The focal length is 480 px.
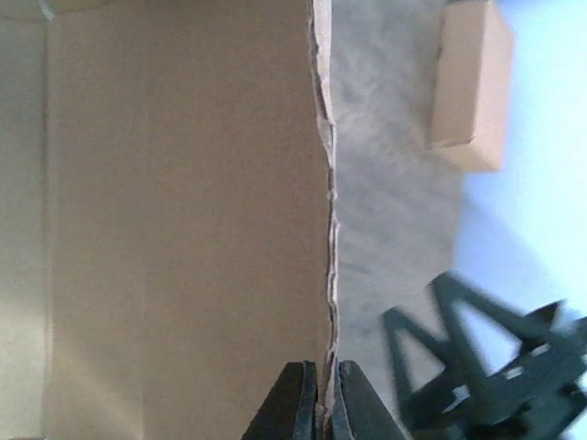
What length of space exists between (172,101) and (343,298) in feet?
1.06

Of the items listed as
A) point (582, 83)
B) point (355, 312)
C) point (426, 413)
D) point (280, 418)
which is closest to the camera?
point (280, 418)

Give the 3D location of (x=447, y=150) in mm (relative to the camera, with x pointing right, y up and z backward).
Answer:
(176, 79, -545)

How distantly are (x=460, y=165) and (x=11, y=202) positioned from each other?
0.51 m

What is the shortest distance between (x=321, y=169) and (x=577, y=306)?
1.787 feet

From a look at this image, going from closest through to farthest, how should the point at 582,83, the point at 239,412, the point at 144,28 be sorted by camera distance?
the point at 239,412 < the point at 144,28 < the point at 582,83

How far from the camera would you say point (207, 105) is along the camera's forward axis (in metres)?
0.14

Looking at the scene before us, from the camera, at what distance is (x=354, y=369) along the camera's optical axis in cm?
8.7

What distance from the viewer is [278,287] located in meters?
0.12

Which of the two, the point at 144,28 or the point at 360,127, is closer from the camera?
the point at 144,28

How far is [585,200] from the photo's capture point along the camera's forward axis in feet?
1.84

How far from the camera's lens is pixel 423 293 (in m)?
0.54

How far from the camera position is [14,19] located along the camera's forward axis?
17.3 cm

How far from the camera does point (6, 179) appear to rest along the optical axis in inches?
6.63

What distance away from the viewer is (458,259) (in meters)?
0.60

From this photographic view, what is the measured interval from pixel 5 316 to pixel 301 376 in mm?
128

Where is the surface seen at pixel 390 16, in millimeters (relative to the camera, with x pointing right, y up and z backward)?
(100, 209, -488)

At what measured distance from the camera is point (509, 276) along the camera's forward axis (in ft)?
1.96

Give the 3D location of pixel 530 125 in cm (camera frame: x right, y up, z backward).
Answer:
(31.7, 12.7, -62.5)

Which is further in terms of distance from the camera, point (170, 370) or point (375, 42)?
point (375, 42)

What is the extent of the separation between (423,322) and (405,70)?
280mm

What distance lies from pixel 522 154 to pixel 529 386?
18.21 inches

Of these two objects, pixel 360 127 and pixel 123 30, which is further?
pixel 360 127
